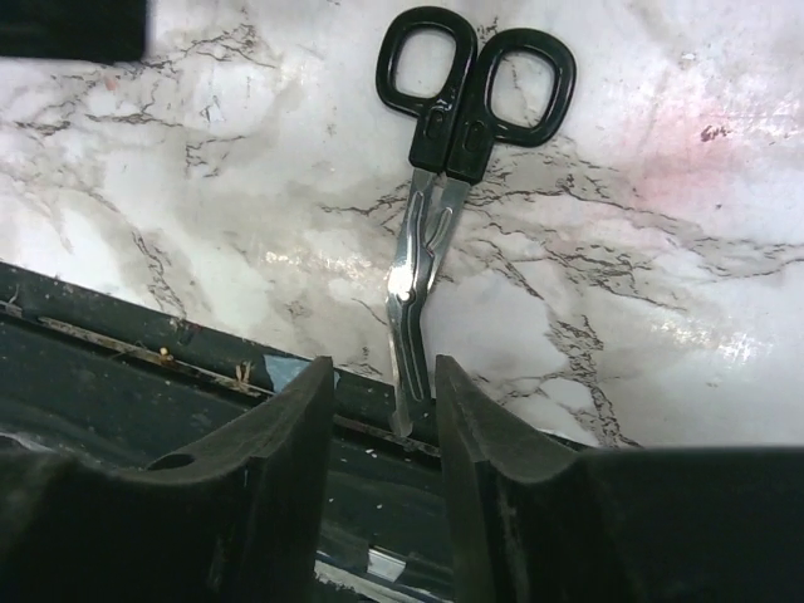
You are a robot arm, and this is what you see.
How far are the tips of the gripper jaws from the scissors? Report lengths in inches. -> 3.1 inches
